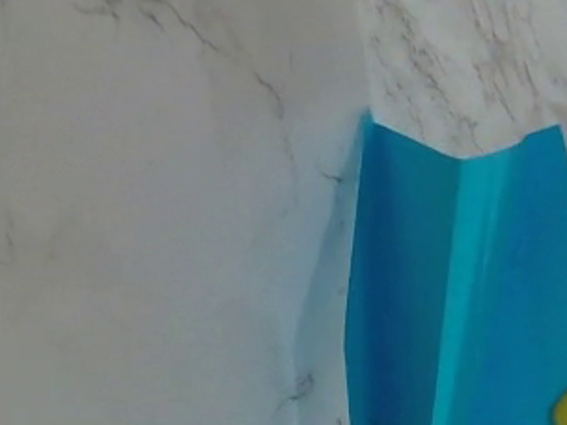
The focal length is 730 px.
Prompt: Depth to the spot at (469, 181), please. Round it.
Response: 21 cm.

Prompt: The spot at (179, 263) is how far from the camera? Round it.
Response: 21 cm.

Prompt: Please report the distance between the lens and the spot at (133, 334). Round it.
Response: 20 cm.

